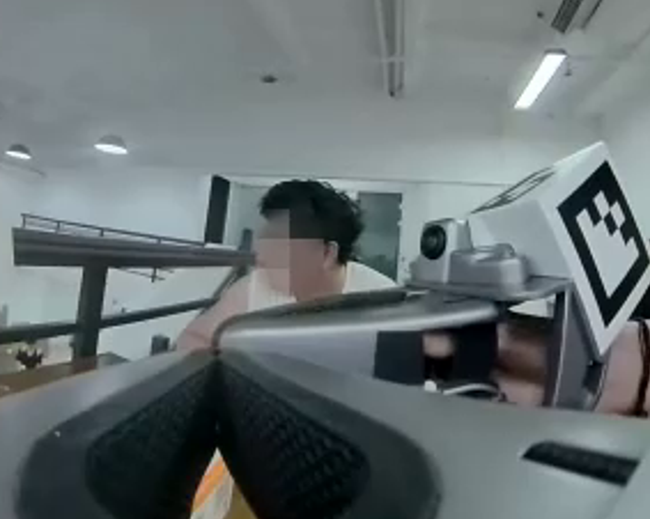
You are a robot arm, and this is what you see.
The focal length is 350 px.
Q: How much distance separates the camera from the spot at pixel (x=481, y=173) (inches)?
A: 174.8
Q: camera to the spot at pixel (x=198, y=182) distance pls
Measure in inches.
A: 206.4
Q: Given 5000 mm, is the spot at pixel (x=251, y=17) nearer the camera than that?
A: yes
